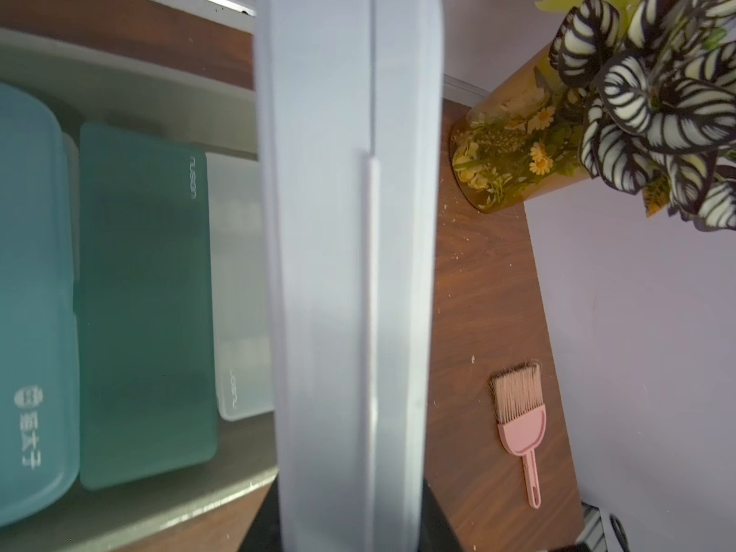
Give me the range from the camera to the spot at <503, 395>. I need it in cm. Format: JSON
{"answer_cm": 45.8}
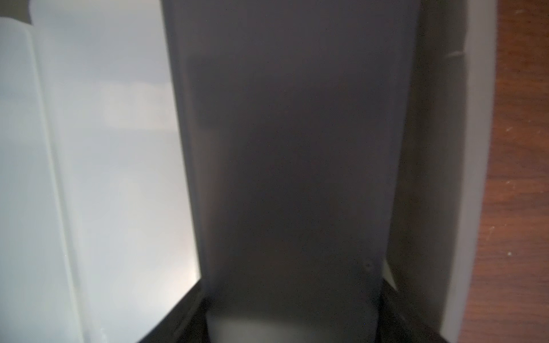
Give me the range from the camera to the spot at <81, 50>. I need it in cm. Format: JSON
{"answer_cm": 10.4}
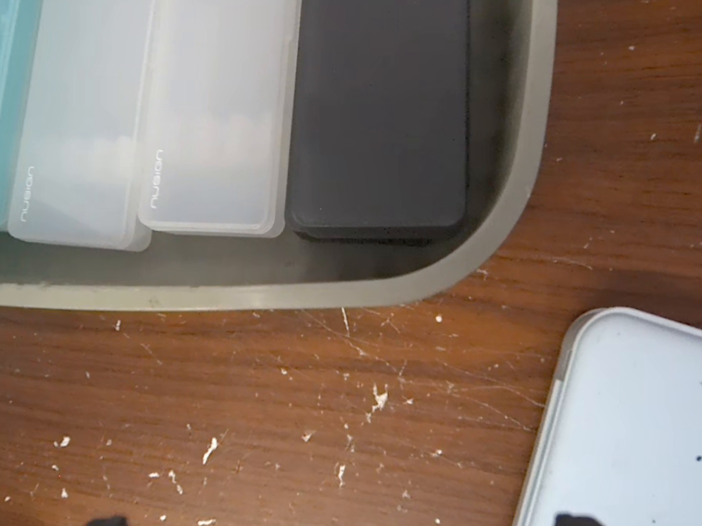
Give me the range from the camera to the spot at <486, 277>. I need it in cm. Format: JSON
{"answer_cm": 24.8}
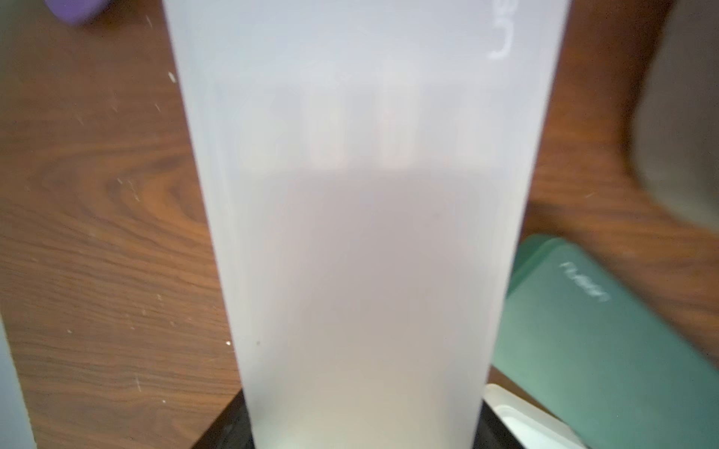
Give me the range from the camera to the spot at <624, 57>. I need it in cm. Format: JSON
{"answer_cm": 12.6}
